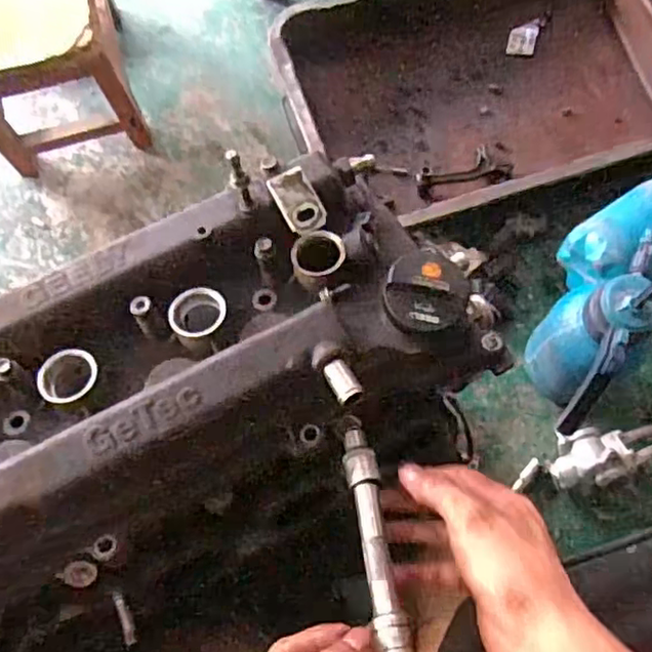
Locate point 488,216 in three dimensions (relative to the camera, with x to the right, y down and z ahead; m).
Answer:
(0.263, -0.174, 1.069)

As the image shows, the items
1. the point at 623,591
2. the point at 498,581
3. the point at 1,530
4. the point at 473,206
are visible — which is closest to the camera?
the point at 498,581

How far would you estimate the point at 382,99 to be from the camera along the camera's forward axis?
1196mm

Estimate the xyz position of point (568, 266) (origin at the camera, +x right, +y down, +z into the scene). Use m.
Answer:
(0.384, -0.094, 1.037)

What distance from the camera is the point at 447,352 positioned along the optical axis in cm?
45.6

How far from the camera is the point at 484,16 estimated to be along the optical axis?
4.029 ft

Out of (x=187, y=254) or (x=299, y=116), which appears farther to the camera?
(x=299, y=116)

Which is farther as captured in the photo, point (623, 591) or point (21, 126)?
point (21, 126)

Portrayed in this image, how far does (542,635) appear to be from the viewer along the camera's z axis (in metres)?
0.298

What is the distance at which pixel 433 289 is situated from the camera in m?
0.402

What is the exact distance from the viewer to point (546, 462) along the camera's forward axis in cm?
97.5

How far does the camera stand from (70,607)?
425 mm

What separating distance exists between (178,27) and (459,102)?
54.5 cm

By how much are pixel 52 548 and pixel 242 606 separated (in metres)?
0.135

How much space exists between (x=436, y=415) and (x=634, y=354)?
0.706 metres

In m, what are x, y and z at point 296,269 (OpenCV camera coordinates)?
(-0.019, -0.037, 0.449)

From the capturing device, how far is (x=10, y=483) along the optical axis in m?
0.386

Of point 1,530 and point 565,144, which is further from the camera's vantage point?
point 565,144

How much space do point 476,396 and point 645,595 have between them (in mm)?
619

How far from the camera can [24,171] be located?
3.788 feet

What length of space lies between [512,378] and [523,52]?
613mm

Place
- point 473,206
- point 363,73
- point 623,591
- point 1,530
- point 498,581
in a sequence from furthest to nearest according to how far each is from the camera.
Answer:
point 363,73 → point 473,206 → point 623,591 → point 1,530 → point 498,581

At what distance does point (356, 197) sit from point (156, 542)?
28.0cm
